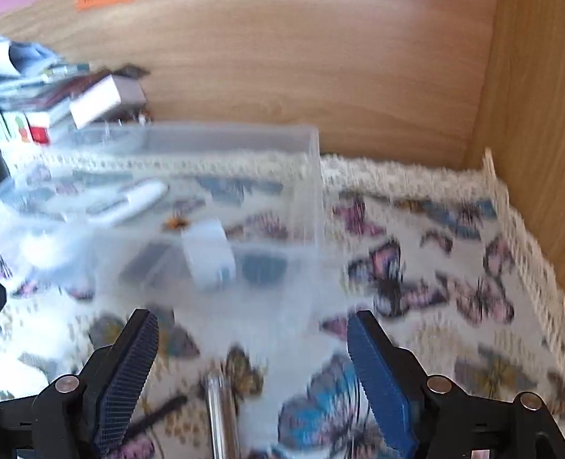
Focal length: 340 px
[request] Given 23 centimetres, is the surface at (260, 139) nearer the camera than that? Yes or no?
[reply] no
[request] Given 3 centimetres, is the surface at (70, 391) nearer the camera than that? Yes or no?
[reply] no
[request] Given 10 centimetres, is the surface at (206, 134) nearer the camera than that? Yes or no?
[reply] no
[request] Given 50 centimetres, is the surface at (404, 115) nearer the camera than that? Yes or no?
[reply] yes
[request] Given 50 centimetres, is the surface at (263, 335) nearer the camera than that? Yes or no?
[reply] yes
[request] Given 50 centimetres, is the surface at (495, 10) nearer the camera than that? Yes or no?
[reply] yes
